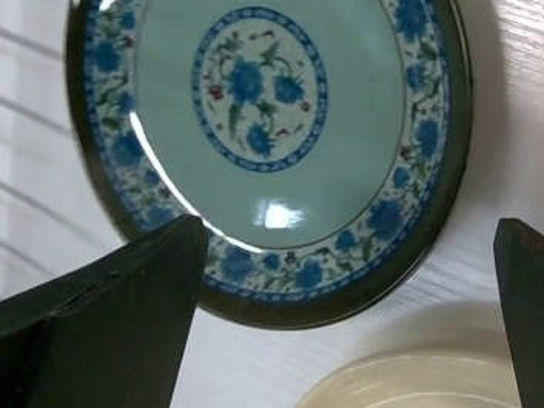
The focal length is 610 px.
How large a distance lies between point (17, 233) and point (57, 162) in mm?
48

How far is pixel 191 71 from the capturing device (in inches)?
8.39

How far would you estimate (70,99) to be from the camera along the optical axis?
230 millimetres

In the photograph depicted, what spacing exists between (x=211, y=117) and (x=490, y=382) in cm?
12.4

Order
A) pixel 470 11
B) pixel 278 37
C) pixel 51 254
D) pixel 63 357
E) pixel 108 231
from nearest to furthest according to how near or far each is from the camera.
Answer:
pixel 63 357 → pixel 470 11 → pixel 278 37 → pixel 108 231 → pixel 51 254

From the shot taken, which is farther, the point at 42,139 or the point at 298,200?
the point at 42,139

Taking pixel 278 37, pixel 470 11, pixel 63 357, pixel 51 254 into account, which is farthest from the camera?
pixel 51 254

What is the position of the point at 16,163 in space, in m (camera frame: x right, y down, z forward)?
(-0.111, -0.018, 0.285)

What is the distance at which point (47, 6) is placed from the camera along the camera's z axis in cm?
25.0

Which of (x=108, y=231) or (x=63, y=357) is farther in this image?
(x=108, y=231)

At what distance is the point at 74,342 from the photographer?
0.306 feet

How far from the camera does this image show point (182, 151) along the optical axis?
22.5 cm

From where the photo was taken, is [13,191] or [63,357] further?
[13,191]

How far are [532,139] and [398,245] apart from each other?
0.049 meters

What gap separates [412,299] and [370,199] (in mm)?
35

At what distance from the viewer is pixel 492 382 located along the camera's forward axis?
0.169m

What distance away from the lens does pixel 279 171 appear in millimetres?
202

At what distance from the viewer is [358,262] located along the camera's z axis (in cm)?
18.6

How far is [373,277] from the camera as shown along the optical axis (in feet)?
0.588

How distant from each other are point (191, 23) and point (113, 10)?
3.0 cm

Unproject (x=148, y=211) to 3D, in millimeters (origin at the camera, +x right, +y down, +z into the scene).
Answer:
(-44, 2, 231)

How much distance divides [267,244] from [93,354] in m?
0.115

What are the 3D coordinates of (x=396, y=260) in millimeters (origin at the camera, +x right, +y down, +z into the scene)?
(36, 16, 173)
